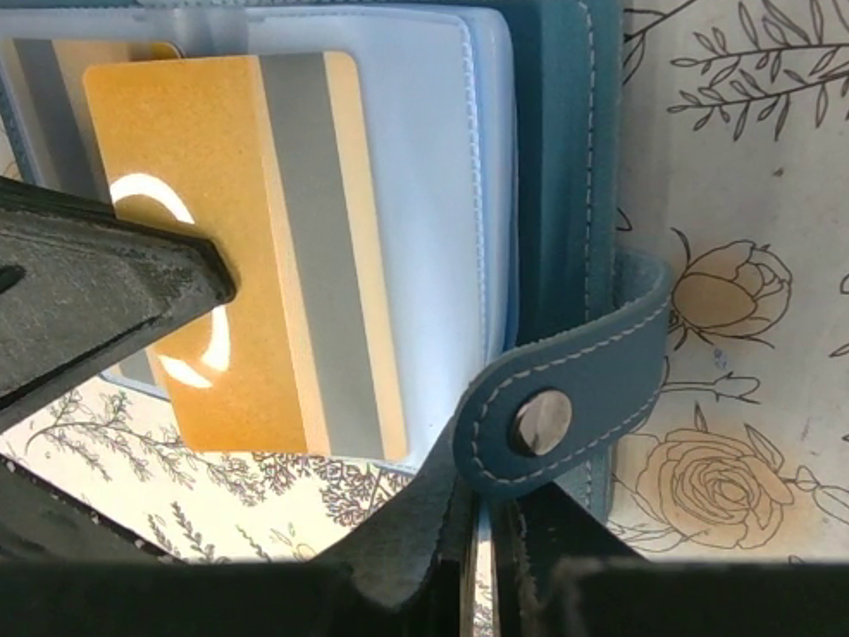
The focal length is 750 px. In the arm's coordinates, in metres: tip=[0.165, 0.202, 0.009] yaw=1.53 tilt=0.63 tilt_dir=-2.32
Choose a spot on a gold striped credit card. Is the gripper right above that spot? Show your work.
Gold striped credit card: pixel (231, 133)
Where the gripper would land: (501, 415)
Error right in the image ~ -0.047 m
Error up in the image ~ 0.057 m
Image right, in the arm's axes = (cos(yaw), sin(yaw)) = (cos(1.53), sin(1.53)) = (0.041, 0.999)
Image up, in the arm's axes = (-sin(yaw), cos(yaw)) = (-0.999, 0.041)
Move = error right * image right + error up * image up = -0.047 * (0.041, 0.999) + 0.057 * (-0.999, 0.041) = (-0.059, -0.045) m
New position = tip + move = (0.165, 0.202) + (-0.059, -0.045) = (0.106, 0.157) m
Length of the move = sqrt((-0.059)**2 + (-0.045)**2) = 0.074 m
Lined up (within 0.02 m)? 0.074 >= 0.02, so no
